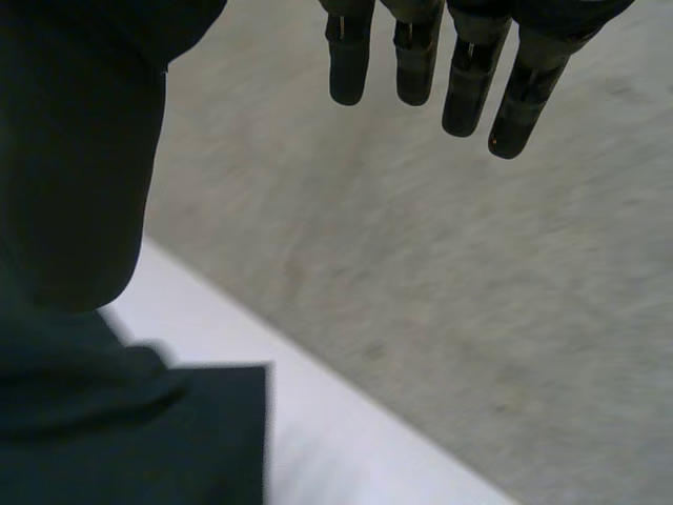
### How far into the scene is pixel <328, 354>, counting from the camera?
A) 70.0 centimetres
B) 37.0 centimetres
A) 70.0 centimetres

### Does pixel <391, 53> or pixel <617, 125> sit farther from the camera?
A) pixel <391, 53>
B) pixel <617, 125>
A) pixel <391, 53>

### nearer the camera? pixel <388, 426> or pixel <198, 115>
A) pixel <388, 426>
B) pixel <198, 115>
A) pixel <388, 426>

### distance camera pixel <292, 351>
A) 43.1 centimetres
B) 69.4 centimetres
B) 69.4 centimetres

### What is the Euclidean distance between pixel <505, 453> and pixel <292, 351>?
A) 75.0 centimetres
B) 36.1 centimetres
B) 36.1 centimetres

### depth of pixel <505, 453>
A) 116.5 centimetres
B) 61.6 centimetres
B) 61.6 centimetres

